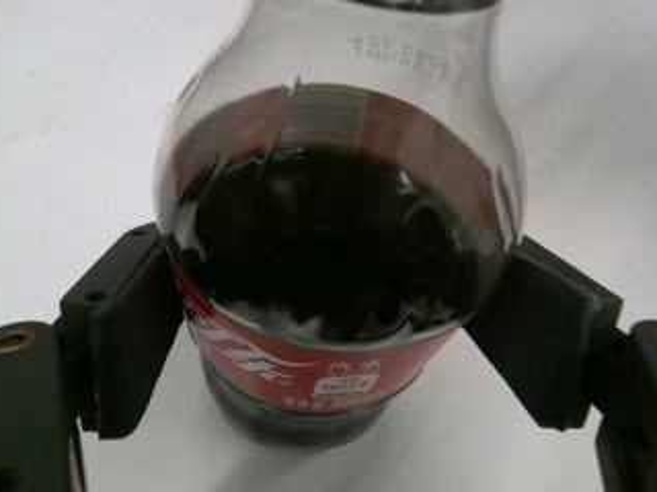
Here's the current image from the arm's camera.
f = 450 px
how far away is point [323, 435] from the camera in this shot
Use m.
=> I'd say 0.116 meters.
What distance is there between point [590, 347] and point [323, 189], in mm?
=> Roughly 54 millimeters in a straight line.
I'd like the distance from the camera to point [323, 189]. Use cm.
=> Roughly 6.6 centimeters from the viewpoint.
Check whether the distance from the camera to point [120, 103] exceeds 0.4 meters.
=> no
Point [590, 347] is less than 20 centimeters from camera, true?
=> yes
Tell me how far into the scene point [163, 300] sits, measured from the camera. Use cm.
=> It's roughly 8.8 centimeters from the lens.
